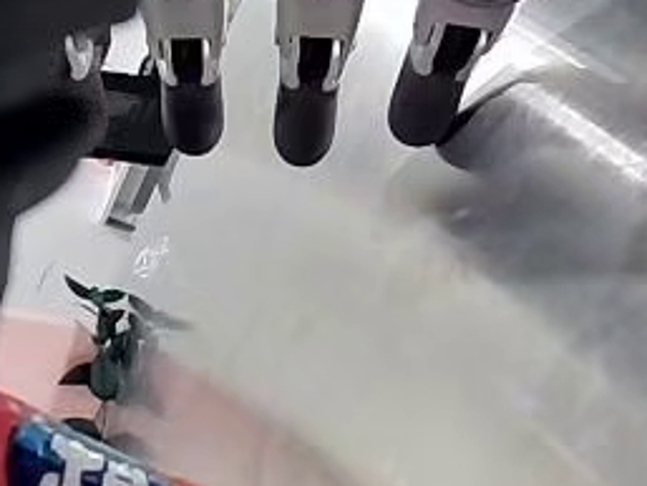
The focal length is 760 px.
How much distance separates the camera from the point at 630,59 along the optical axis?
0.727 ft

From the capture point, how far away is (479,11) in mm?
143

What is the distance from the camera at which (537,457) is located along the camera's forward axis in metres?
0.210

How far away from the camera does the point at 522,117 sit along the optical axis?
24.0 cm

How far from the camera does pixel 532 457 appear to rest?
0.212 metres

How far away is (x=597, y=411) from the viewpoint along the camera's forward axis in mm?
204

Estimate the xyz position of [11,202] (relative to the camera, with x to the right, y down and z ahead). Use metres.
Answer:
(-0.024, -0.003, 0.057)

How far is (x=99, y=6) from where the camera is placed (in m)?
0.060

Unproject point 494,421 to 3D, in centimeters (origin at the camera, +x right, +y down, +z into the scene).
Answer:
(4.7, 5.0, 22.2)

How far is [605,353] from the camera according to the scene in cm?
20.8

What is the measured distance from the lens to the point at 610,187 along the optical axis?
0.220 m
